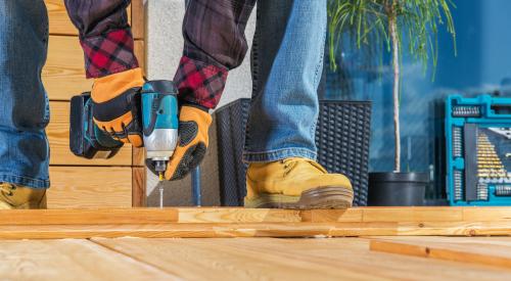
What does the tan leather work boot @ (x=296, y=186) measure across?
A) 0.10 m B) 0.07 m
A
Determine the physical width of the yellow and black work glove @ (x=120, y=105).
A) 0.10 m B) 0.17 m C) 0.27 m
A
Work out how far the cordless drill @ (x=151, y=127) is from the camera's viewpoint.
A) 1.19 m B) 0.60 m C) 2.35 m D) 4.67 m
C
